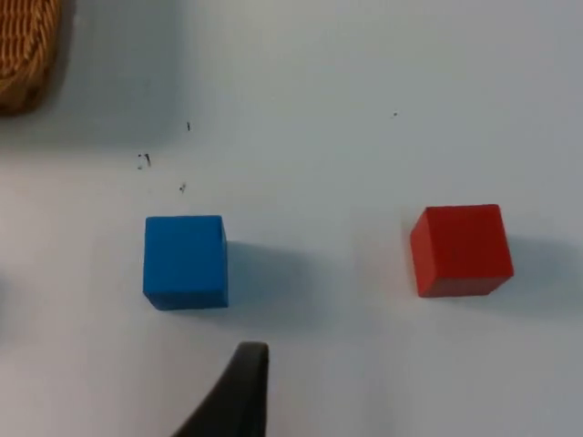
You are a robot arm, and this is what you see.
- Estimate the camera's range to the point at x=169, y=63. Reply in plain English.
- About 46.4cm from the camera.
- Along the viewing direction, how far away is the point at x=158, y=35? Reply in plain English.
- It's about 47.5cm away.
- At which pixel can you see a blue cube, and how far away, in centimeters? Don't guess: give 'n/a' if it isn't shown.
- x=185, y=260, 34.5cm
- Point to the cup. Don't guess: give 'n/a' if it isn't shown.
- n/a
